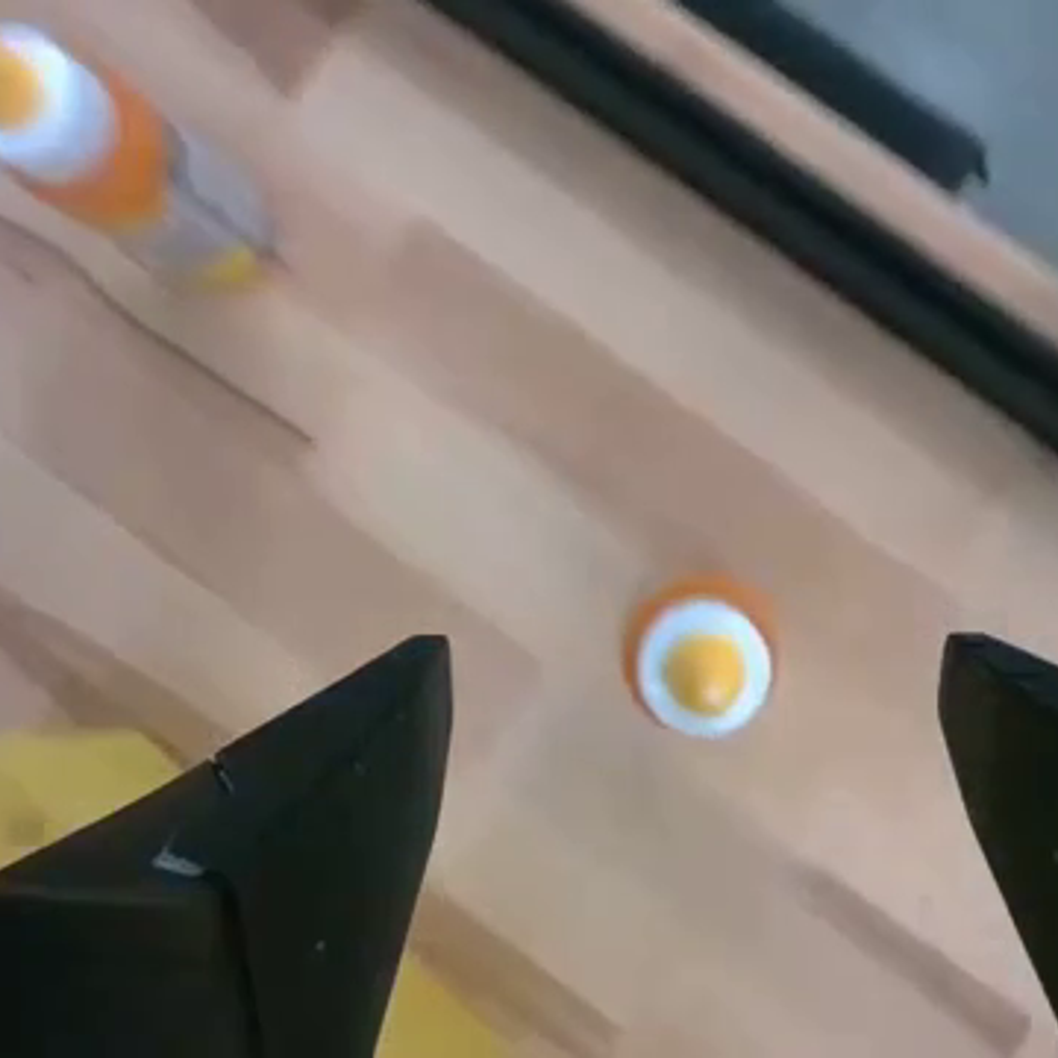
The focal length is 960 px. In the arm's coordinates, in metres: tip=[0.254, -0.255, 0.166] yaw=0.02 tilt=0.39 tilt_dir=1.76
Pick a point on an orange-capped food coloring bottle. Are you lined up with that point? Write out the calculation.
Orange-capped food coloring bottle: at (54, 116)
Going straight down, the gripper lands at: (708, 612)
Error right in the image ≈ -0.135 m
Error up in the image ≈ 0.105 m
Image right, in the arm's axes = (cos(yaw), sin(yaw)) = (cos(0.02), sin(0.02)) = (1.000, 0.020)
Image up, in the arm's axes = (-sin(yaw), cos(yaw)) = (-0.020, 1.000)
Move = error right * image right + error up * image up = -0.135 * (1.000, 0.020) + 0.105 * (-0.020, 1.000) = (-0.137, 0.102) m
Goal = tip + move = (0.254, -0.255) + (-0.137, 0.102) = (0.117, -0.153) m
Length of the move = sqrt((-0.137)^2 + 0.102^2) = 0.171 m
Lined up (within 0.02 m)? 0.171 >= 0.02, so no
